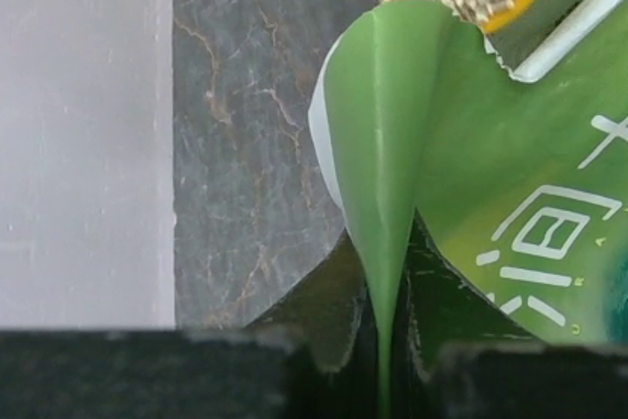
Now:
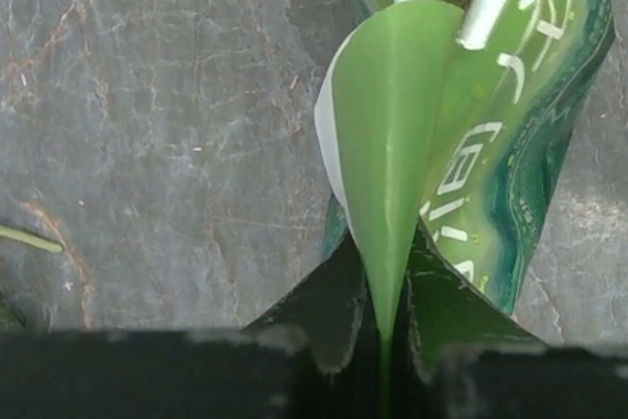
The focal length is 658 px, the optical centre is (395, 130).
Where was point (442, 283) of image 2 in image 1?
on the gripper
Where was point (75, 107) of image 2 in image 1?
hidden
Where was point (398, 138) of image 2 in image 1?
moved
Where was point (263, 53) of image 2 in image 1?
hidden
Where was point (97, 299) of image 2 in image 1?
out of view
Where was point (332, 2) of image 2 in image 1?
hidden
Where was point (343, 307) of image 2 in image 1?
on the gripper
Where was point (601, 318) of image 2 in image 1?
out of view
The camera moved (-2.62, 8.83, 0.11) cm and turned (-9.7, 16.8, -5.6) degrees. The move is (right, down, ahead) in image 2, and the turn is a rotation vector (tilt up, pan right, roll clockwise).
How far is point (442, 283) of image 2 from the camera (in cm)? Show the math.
In image 1: it moves with the camera, so can't triangulate
Estimated depth ≈ 9.6 cm
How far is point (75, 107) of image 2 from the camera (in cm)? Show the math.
In image 1: hidden, so can't triangulate
Estimated depth ≈ 45.9 cm
